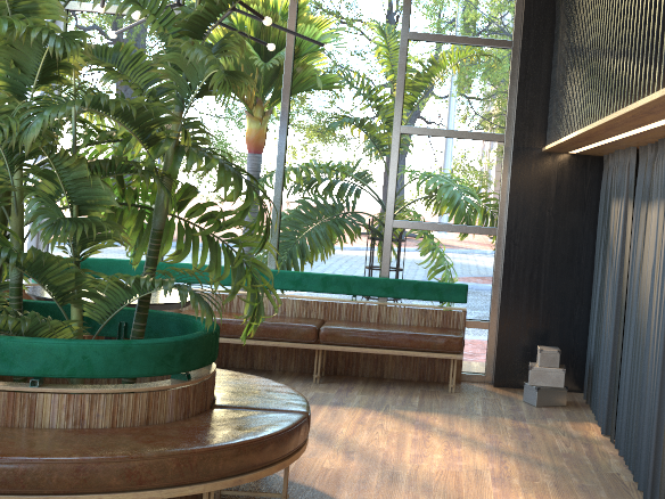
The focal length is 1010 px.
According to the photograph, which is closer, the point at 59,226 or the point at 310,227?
the point at 59,226

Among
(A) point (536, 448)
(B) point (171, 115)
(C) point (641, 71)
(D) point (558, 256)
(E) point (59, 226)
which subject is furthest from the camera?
(D) point (558, 256)

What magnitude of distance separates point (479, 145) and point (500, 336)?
5.44ft

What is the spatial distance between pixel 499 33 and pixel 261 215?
412 cm

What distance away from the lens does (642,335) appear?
5921 mm

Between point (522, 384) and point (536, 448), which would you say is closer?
point (536, 448)

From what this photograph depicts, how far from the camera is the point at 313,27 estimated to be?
28.8 ft

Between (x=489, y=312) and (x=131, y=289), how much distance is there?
4285 millimetres

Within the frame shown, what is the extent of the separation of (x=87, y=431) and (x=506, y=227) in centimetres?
469

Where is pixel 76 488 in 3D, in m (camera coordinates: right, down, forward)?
(-0.97, 0.92, 4.23)

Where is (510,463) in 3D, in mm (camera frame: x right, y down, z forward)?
(1083, 1303, 6150)

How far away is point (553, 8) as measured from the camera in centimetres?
831

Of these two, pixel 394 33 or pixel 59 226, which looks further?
pixel 394 33

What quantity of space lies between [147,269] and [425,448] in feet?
7.17

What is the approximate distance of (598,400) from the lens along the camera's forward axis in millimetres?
7387

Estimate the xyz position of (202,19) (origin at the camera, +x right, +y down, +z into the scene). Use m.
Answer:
(-0.65, -1.16, 5.23)

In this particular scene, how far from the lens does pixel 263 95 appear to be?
8.87 m

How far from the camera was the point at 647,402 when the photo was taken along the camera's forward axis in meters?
5.60

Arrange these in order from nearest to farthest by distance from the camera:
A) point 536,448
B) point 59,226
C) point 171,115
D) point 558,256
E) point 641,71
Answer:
point 641,71
point 59,226
point 171,115
point 536,448
point 558,256

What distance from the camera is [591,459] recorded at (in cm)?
630

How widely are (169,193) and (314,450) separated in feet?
6.44

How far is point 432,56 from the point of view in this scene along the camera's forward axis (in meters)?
8.68

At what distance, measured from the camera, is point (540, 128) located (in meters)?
8.38
